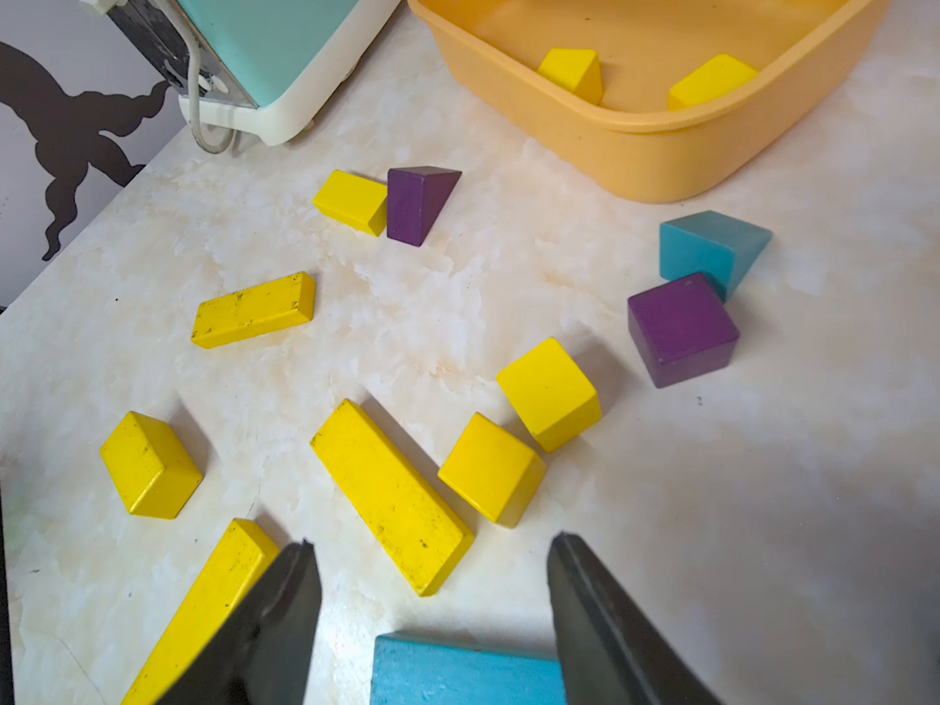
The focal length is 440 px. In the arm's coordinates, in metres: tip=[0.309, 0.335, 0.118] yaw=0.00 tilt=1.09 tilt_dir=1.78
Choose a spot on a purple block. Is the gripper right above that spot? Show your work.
Purple block: pixel (419, 188)
Spot straight below the gripper: (531, 593)
Error right in the picture ≈ -0.037 m
Error up in the picture ≈ 0.195 m
Picture right, in the arm's axes = (cos(yaw), sin(yaw)) = (cos(0.00), sin(0.00)) = (1.000, 0.000)
Picture up, in the arm's axes = (-sin(yaw), cos(yaw)) = (0.000, 1.000)
Move = error right * picture right + error up * picture up = -0.037 * (1.000, 0.000) + 0.195 * (0.000, 1.000) = (-0.037, 0.195) m
Target = tip + move = (0.309, 0.335) + (-0.037, 0.195) = (0.272, 0.530) m
Length of the move = sqrt((-0.037)^2 + 0.195^2) = 0.198 m
Lined up (within 0.02 m)? 0.198 >= 0.02, so no
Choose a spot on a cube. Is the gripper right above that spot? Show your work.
Cube: pixel (550, 393)
Spot straight below the gripper: (531, 593)
Error right in the picture ≈ 0.022 m
Error up in the picture ≈ 0.063 m
Picture right, in the arm's axes = (cos(yaw), sin(yaw)) = (cos(0.00), sin(0.00)) = (1.000, 0.000)
Picture up, in the arm's axes = (-sin(yaw), cos(yaw)) = (0.000, 1.000)
Move = error right * picture right + error up * picture up = 0.022 * (1.000, 0.000) + 0.063 * (0.000, 1.000) = (0.022, 0.063) m
Target = tip + move = (0.309, 0.335) + (0.022, 0.063) = (0.331, 0.398) m
Length of the move = sqrt(0.022^2 + 0.063^2) = 0.067 m
Lined up (within 0.02 m)? 0.067 >= 0.02, so no
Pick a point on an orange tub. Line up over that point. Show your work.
Orange tub: pixel (664, 2)
Spot straight below the gripper: (531, 593)
Error right in the picture ≈ 0.126 m
Error up in the picture ≈ 0.300 m
Picture right, in the arm's axes = (cos(yaw), sin(yaw)) = (cos(0.00), sin(0.00)) = (1.000, 0.000)
Picture up, in the arm's axes = (-sin(yaw), cos(yaw)) = (0.000, 1.000)
Move = error right * picture right + error up * picture up = 0.126 * (1.000, 0.000) + 0.300 * (0.000, 1.000) = (0.126, 0.300) m
Target = tip + move = (0.309, 0.335) + (0.126, 0.300) = (0.435, 0.635) m
Length of the move = sqrt(0.126^2 + 0.300^2) = 0.325 m
Lined up to begin with (within 0.02 m)? 0.325 >= 0.02, so no
